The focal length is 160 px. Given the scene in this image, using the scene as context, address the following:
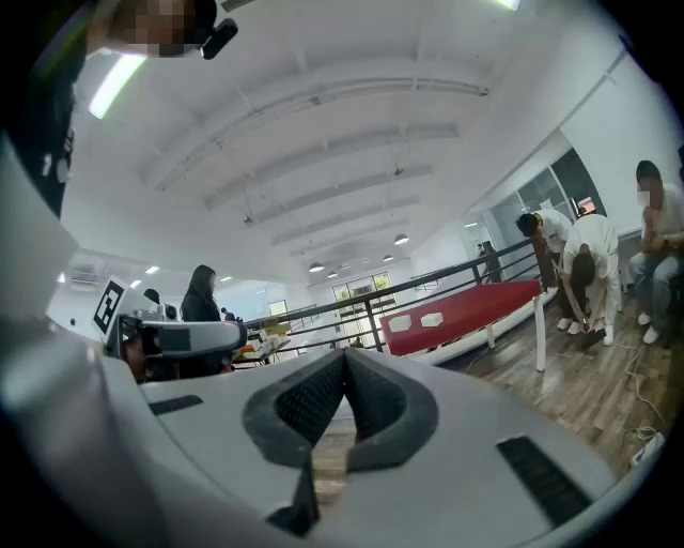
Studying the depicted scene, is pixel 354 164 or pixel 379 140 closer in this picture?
pixel 379 140

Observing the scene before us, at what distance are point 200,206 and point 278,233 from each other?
285.4 centimetres

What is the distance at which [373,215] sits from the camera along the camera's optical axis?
5.680m

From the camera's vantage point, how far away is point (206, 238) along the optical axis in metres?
3.669

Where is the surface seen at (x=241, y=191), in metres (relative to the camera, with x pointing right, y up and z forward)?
(-2.150, 1.631, 2.855)

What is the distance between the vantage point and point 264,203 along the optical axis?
3.776 m

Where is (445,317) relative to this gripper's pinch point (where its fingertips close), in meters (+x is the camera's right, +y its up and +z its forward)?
(0.701, -0.279, 0.862)

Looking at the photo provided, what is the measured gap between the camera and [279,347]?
1.512m

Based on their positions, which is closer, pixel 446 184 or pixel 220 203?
pixel 220 203

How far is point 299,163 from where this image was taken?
8.988 feet

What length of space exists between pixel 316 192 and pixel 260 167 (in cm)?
166.4

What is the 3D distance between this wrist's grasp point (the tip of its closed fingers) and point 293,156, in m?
3.486

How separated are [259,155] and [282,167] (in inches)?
20.54

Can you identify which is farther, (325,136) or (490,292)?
(325,136)

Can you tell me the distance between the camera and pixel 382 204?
17.632ft

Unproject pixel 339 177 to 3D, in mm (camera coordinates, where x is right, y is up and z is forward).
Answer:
(-101, 2250, 3642)

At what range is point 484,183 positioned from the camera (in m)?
2.482

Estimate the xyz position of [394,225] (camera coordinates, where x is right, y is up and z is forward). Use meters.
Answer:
(2.220, 1.874, 6.636)

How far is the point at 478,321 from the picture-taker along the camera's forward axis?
773 millimetres

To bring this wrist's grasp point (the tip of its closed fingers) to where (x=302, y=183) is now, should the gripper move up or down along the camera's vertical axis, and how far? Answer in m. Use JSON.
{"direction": "up", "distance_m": 2.082}

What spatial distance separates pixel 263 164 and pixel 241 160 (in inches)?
17.05

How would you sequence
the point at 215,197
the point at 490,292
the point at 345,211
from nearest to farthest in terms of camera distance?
the point at 490,292, the point at 215,197, the point at 345,211

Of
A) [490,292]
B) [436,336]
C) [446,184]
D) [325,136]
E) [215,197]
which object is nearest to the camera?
[436,336]

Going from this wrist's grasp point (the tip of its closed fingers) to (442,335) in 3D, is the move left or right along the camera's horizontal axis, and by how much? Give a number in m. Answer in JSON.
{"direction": "right", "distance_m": 0.586}

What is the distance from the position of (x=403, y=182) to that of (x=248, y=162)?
4071mm

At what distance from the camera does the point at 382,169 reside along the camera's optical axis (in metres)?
3.713

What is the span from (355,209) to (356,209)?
0.039 meters
